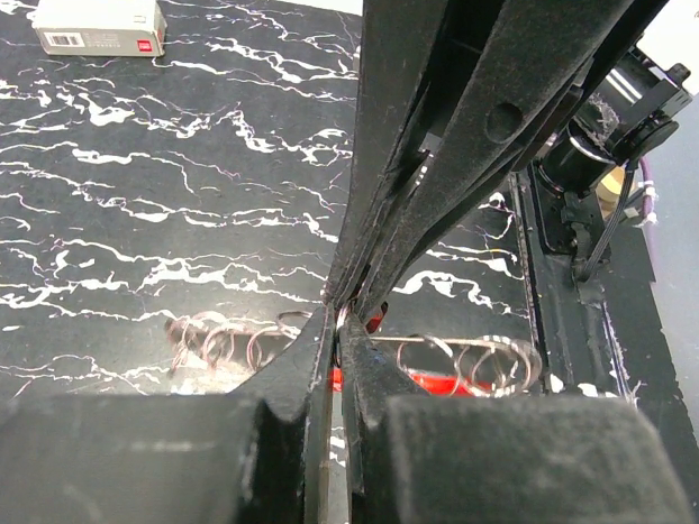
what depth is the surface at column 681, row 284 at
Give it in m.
Its depth is about 0.434 m.

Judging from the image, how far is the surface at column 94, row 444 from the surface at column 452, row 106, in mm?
It comes to 135 mm.

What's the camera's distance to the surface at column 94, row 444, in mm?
The surface at column 94, row 444 sits about 31 mm away.

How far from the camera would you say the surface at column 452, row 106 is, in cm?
I'd estimate 14.0 cm.

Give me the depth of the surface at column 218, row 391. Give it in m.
About 0.317 m from the camera.

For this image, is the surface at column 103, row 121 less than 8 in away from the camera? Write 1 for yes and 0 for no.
0

